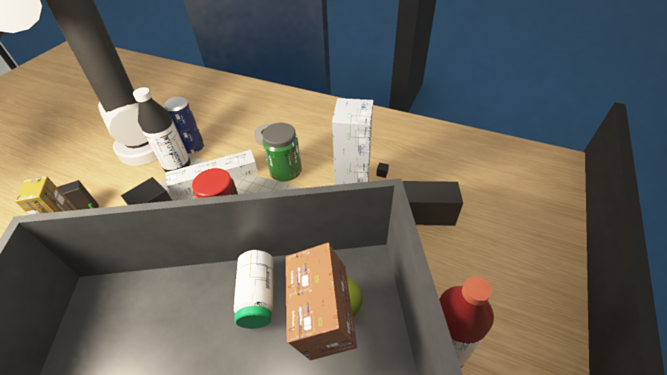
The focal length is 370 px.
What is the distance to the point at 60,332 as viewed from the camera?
0.604 metres

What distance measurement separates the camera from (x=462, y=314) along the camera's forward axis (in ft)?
1.434

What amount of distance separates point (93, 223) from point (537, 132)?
87.47 inches

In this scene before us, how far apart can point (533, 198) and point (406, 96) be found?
141.4 cm

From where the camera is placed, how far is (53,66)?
3.981 ft

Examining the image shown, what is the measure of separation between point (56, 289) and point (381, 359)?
0.548m

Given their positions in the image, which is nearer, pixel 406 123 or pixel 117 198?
pixel 117 198

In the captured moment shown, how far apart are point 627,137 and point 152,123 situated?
92.7 cm

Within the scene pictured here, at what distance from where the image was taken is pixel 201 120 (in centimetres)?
98.8

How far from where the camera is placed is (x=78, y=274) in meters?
0.665

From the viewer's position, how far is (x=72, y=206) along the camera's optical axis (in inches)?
24.93

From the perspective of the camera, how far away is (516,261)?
2.190 feet

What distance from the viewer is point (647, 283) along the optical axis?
0.491 m

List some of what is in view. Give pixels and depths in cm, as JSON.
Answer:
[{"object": "can", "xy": [184, 123], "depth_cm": 82.9}, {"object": "bottle", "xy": [467, 315], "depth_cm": 43.4}, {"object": "cube", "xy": [382, 170], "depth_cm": 80.5}, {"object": "jar", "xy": [282, 152], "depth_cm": 74.9}]

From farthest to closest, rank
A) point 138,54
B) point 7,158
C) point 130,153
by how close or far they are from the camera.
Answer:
point 138,54
point 7,158
point 130,153

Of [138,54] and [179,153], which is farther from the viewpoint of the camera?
[138,54]

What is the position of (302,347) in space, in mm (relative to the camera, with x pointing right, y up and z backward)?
(-40, -205, -468)

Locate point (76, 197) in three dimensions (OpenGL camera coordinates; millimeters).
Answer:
(-514, -20, -730)
